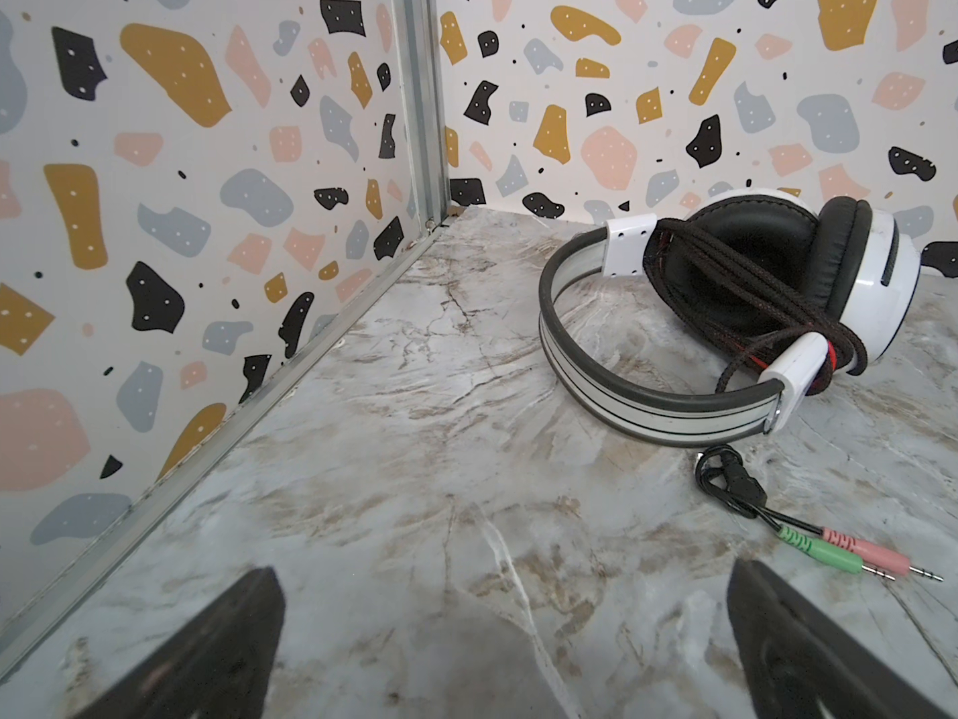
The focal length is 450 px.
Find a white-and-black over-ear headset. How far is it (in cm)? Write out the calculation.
Location: (791, 284)
Edges: (707, 203), (761, 432)
Apparent size = √((761 − 707)² + (432 − 203)²) = 235 px
Physical size ≈ 13.8 cm
Distance from the camera = focal length × physical size / apparent size = 450 × 13.8 / 235 = 26.4 cm
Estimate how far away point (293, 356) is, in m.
0.393
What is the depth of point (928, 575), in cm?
20.0
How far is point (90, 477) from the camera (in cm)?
25.8
